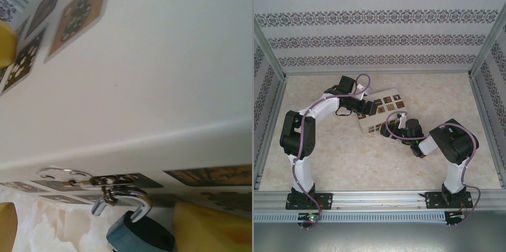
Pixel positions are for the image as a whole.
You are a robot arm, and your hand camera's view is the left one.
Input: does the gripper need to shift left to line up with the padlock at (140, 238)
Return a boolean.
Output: false
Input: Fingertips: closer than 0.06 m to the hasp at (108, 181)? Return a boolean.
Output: true
